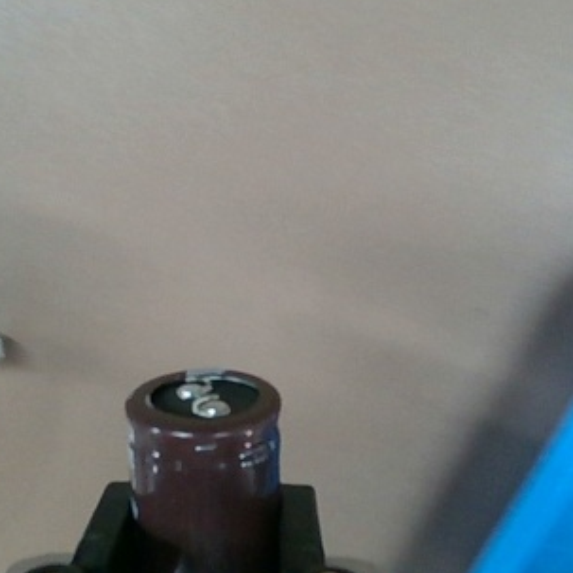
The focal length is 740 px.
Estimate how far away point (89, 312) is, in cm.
29.1
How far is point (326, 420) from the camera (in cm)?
29.6
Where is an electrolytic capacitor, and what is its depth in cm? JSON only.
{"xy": [205, 539], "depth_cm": 13.1}
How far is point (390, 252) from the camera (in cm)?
27.9
